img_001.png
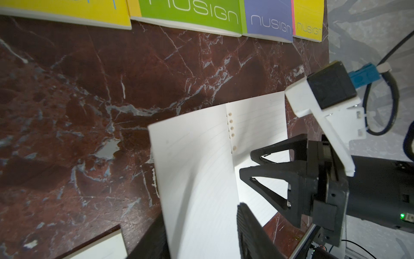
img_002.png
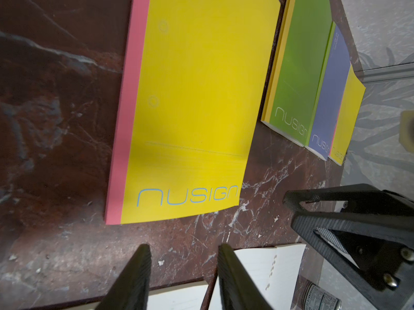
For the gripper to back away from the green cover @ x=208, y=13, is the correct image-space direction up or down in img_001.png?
down

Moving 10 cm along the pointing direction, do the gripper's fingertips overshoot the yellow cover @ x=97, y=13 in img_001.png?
Yes.

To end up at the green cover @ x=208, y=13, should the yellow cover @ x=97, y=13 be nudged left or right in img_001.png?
right

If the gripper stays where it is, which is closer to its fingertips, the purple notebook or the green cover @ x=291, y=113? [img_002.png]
green cover

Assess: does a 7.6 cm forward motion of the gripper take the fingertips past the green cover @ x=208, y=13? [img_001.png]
No.

